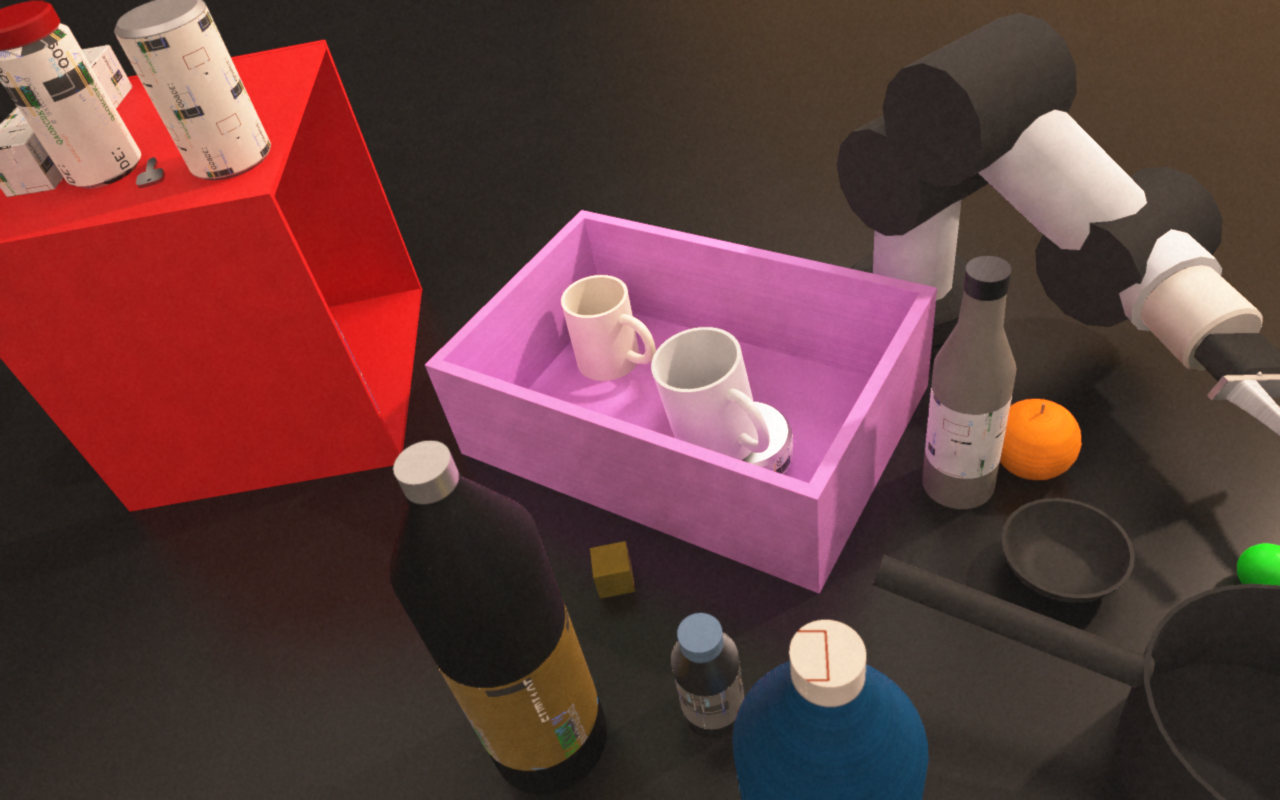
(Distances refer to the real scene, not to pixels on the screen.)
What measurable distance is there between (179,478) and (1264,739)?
925 mm

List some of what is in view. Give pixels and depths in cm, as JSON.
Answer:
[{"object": "cube", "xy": [612, 569], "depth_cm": 76.0}, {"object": "mug", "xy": [607, 332], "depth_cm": 92.0}]

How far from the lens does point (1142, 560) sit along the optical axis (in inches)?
28.70

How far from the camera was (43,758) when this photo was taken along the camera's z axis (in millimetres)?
747

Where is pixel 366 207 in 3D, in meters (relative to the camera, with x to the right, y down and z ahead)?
(-0.307, -0.216, 1.042)

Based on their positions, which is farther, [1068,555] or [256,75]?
[256,75]

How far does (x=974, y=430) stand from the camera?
2.364 feet

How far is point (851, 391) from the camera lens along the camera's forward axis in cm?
90.1

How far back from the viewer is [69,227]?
71.7 cm

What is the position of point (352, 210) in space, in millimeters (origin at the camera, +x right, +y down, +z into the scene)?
(-323, -213, 1043)

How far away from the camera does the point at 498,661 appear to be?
1.773 feet

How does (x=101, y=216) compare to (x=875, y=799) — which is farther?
(x=101, y=216)

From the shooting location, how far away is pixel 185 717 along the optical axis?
754mm

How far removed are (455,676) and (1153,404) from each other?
0.660 metres

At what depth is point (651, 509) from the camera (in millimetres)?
801

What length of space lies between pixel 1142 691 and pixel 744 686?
0.268 meters

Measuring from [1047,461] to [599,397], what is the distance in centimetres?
42.2

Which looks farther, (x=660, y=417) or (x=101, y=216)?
(x=660, y=417)
